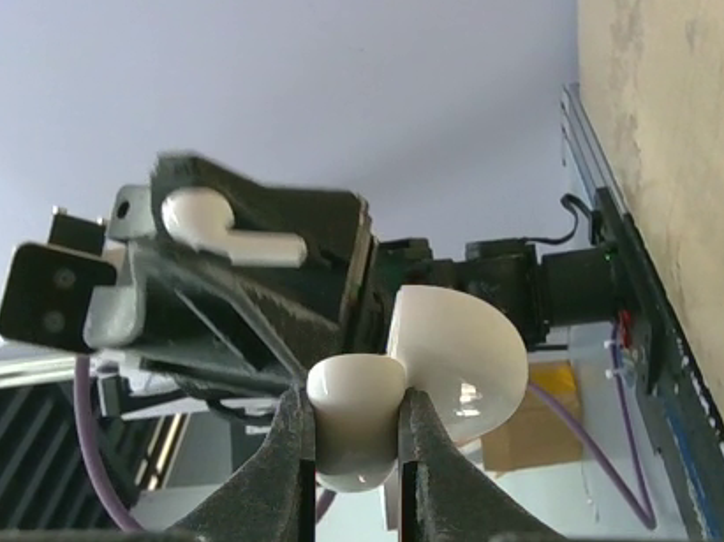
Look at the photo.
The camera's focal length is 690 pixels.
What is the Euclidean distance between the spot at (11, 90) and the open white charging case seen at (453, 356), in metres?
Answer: 0.84 m
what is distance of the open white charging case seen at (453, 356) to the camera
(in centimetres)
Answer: 15 cm
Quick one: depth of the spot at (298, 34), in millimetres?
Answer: 760 mm
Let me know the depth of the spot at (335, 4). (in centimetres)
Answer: 74 cm
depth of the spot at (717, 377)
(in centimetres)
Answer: 38 cm
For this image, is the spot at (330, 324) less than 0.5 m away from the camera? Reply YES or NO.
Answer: YES
